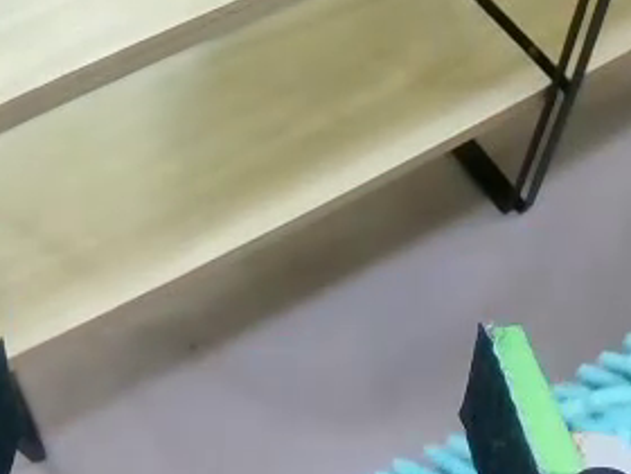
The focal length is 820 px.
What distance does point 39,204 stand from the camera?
0.458 metres

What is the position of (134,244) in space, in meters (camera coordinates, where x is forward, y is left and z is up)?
(0.445, 0.100, -0.005)

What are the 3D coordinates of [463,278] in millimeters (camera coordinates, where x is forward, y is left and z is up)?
(614, -112, -33)

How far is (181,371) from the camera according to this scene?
0.578 m

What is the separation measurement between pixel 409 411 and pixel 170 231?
226 millimetres

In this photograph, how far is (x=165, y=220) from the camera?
17.82 inches

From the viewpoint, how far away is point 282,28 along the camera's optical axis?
0.522 metres

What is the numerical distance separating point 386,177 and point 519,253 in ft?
0.658

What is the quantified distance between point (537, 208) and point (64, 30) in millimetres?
456

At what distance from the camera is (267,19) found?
0.525m

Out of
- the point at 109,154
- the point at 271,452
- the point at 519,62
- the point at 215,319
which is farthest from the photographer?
the point at 215,319

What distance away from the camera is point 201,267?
441mm

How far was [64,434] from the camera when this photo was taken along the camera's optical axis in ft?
1.819

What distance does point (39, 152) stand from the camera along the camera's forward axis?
0.476m

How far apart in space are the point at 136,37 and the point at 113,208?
0.638ft

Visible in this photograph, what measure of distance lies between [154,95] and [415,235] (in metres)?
0.240

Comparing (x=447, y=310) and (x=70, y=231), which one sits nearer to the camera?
(x=70, y=231)

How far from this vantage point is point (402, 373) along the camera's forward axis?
0.579 meters

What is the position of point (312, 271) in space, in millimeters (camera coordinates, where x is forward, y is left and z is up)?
(617, 2, -27)

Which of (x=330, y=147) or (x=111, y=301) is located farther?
(x=330, y=147)

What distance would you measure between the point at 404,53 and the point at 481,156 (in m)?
0.178

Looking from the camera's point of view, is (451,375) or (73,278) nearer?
(73,278)

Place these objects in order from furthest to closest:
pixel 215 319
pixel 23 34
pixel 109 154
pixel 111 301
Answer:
pixel 215 319, pixel 109 154, pixel 111 301, pixel 23 34
